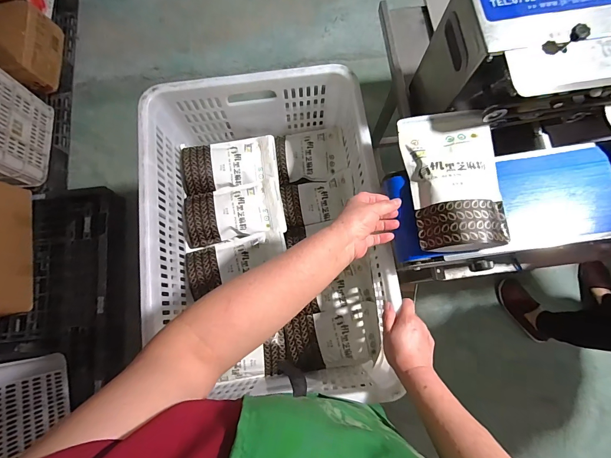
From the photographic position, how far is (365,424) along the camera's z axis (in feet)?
1.061

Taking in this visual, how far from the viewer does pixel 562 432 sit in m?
1.145

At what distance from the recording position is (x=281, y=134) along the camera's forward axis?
811 millimetres

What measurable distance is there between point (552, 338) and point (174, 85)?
138.4 cm

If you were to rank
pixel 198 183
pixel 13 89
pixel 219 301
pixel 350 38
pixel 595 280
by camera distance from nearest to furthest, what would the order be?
pixel 219 301, pixel 198 183, pixel 13 89, pixel 595 280, pixel 350 38

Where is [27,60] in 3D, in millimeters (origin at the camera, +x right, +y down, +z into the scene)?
(-938, -569, 1111)

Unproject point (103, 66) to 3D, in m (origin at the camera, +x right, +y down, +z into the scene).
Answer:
(-0.871, -0.699, 1.416)

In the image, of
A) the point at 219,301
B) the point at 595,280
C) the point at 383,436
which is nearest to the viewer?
the point at 383,436

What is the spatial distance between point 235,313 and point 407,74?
600 millimetres

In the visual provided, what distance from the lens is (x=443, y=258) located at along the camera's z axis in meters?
0.494

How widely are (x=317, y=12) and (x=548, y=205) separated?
139.6 centimetres

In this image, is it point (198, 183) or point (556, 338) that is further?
point (556, 338)

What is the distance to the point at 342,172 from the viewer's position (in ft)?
2.483

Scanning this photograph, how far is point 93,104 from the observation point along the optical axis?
1368 millimetres

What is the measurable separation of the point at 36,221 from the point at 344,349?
1.221 m

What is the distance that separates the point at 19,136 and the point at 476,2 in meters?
1.332

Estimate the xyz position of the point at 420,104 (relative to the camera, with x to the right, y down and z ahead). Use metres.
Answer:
(0.227, -0.247, 0.651)

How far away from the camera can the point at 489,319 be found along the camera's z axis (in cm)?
122.3

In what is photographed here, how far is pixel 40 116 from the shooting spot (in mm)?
1162

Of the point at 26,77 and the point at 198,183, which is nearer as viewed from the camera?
the point at 198,183

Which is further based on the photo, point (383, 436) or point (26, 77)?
point (26, 77)

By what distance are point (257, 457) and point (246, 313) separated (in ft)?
0.512

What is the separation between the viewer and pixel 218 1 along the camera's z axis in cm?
151.5
